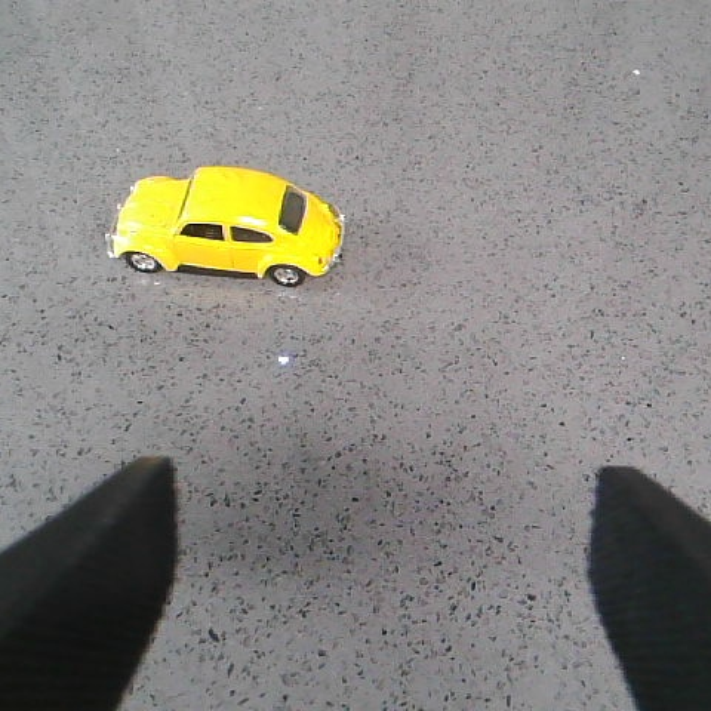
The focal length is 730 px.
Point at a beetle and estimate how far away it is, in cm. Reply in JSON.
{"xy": [225, 225], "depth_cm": 32.6}
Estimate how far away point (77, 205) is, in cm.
37.4
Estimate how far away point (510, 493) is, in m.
0.297
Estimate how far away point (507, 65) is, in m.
0.439
